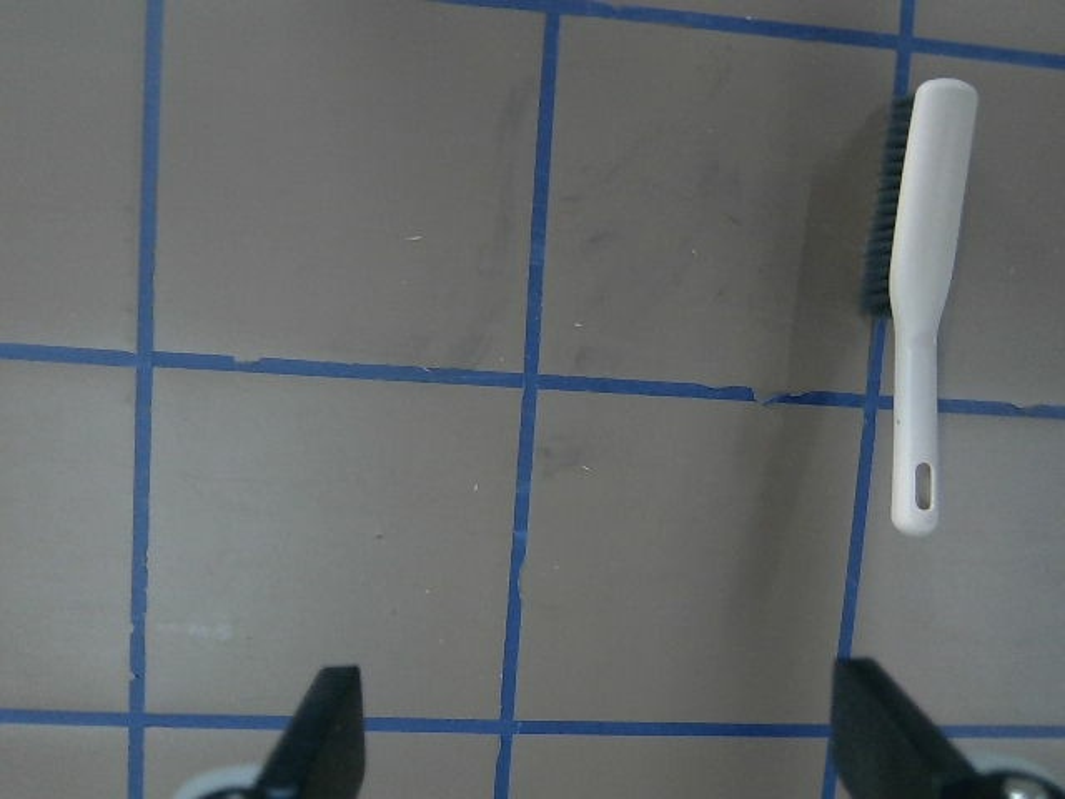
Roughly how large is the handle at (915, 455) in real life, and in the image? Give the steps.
Physical size ≈ 11.9 cm
Edges: (914, 533), (919, 337)
Size in the image = √((919 - 914)² + (533 - 337)²) = 196 px
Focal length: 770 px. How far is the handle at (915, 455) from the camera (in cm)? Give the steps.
Depth = focal length × physical size / size in the image = 770 × 11.9 / 196 = 46.8 cm
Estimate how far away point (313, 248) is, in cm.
48.9
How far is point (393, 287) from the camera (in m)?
0.496
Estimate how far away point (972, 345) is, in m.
0.536
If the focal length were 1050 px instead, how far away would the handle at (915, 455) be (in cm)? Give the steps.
Depth = focal length × physical size / size in the image = 1050 × 11.9 / 196 = 63.8 cm
